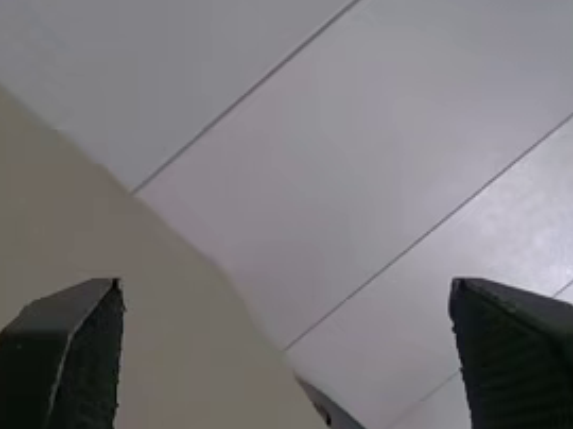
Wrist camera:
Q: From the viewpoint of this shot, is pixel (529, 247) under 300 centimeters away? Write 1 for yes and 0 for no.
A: 1
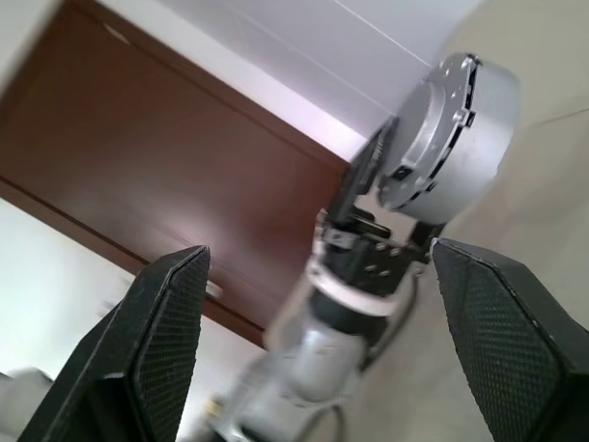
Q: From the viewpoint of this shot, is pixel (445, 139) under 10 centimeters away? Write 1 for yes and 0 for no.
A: 0
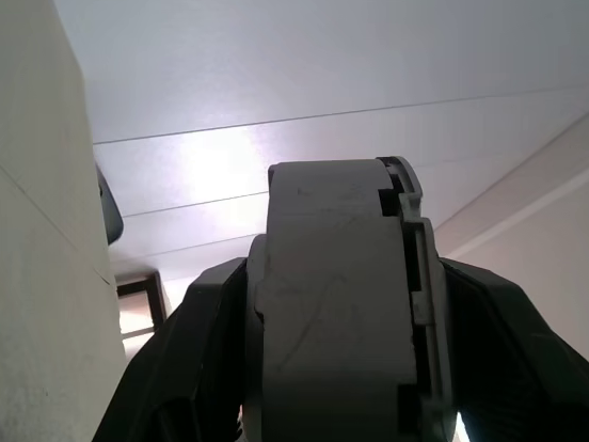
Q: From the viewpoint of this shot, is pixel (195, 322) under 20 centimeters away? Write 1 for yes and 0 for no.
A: 1
